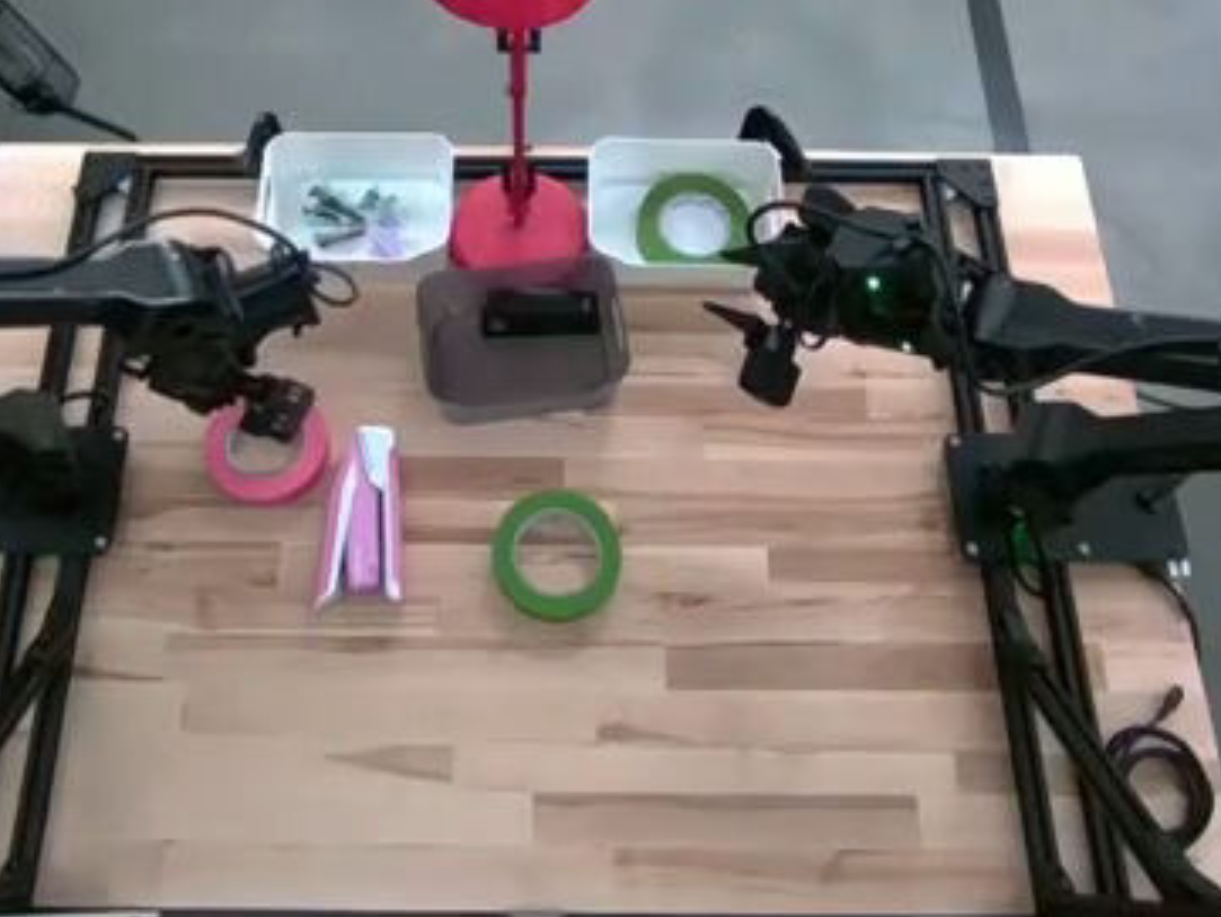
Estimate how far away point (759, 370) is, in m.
0.890
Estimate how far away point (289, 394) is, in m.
0.969
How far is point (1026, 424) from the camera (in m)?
0.926
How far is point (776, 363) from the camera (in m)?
0.893
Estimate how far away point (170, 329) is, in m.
0.814
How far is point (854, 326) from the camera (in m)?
0.867
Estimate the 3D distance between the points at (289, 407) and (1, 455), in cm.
23.6
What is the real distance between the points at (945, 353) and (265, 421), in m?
0.567
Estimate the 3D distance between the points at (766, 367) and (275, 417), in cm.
42.8
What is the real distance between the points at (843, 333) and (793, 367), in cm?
5.7
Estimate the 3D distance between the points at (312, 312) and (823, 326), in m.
0.425
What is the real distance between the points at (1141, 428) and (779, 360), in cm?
28.3
